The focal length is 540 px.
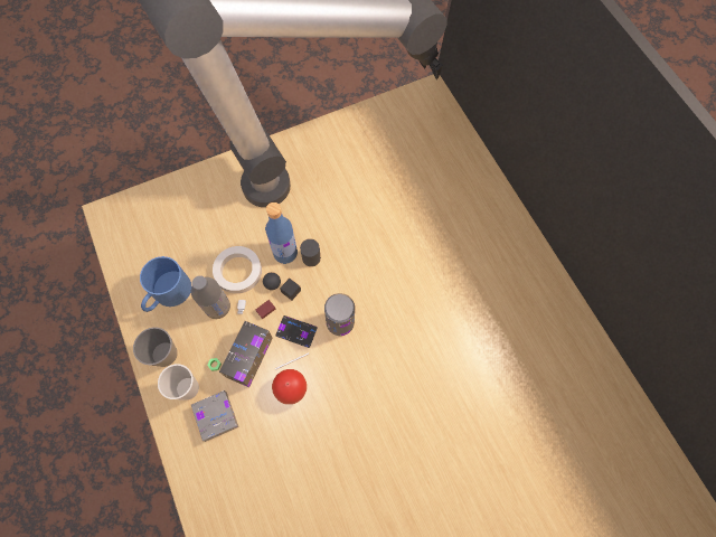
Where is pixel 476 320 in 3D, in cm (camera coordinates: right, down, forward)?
(27.6, 12.2, 127.1)

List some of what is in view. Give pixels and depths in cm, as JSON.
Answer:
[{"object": "can", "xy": [339, 313], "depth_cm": 114.4}, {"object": "card", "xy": [297, 331], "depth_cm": 125.2}, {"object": "mug", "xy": [163, 280], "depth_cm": 128.8}]

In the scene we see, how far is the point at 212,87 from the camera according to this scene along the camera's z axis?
95.3 centimetres

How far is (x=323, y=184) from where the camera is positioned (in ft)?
4.581

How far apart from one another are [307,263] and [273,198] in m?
0.189

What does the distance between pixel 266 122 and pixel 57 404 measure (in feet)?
4.611

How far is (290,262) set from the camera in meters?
1.313

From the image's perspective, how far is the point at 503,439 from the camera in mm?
1176

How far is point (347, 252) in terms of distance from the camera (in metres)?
1.328

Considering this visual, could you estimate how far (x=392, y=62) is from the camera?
8.296ft

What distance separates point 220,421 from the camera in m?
1.150

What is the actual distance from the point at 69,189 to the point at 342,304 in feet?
5.466

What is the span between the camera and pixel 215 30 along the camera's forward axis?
830 millimetres

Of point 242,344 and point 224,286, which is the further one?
point 224,286

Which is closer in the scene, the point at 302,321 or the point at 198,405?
the point at 198,405

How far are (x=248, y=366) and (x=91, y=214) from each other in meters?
0.596

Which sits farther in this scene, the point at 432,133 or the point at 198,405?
the point at 432,133

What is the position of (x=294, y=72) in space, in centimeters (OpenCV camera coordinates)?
(-29.4, -90.9, 249.7)
